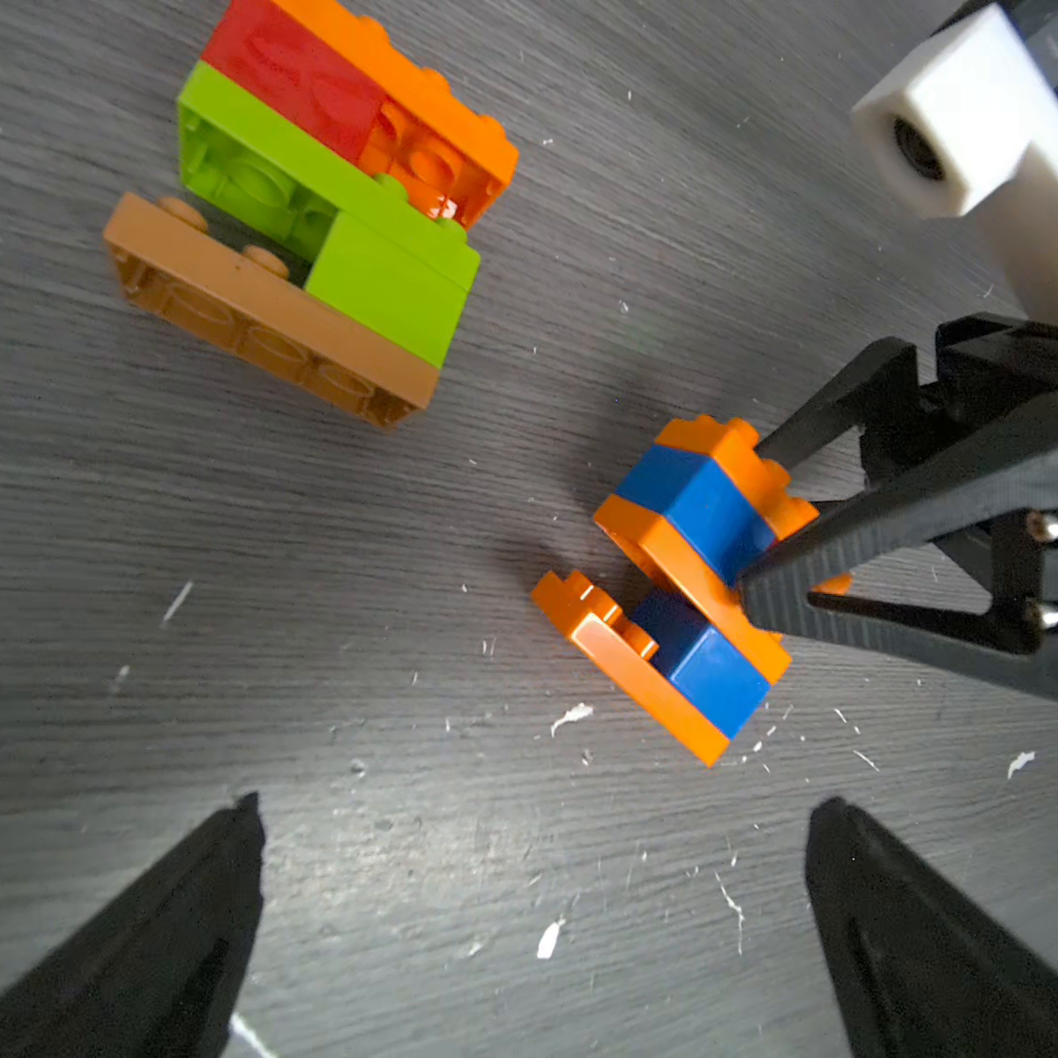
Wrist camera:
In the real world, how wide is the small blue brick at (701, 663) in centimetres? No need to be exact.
2

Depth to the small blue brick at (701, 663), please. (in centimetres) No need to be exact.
16

